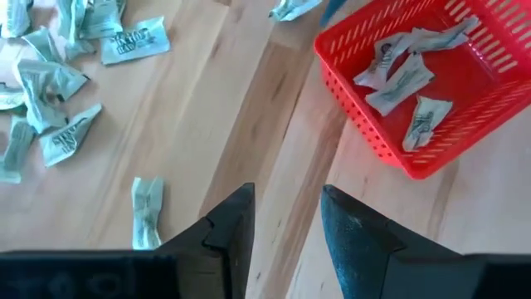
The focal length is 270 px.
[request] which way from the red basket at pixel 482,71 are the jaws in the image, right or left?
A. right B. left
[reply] B
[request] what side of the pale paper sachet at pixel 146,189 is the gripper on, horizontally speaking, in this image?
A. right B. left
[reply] A
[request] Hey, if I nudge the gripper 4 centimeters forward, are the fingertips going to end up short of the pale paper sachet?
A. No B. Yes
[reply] B
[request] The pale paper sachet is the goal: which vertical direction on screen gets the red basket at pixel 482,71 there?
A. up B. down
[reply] B
